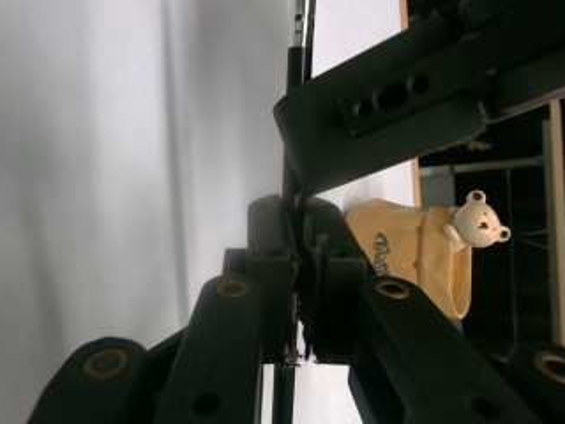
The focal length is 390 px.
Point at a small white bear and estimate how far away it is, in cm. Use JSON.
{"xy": [477, 230], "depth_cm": 23.2}
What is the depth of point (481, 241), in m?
0.234
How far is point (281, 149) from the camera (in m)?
0.236
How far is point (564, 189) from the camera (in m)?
1.259
